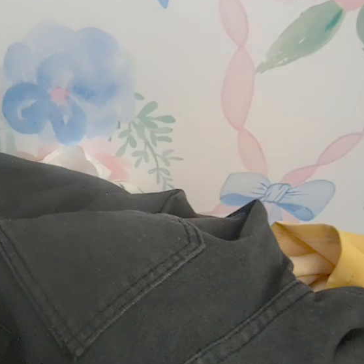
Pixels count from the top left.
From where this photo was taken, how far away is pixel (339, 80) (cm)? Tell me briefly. Estimated at 55.6 cm.
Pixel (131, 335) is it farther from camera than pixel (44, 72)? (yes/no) no
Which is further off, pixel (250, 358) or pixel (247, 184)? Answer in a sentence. Pixel (247, 184) is deeper.
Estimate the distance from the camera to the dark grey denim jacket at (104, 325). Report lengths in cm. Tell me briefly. 24.2 cm from the camera.
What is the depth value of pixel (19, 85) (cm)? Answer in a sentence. That's 45.9 cm.
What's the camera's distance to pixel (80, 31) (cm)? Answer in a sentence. It's about 44.7 cm away.
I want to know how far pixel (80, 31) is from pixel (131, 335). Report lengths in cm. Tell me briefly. Somewhere around 31.2 cm.
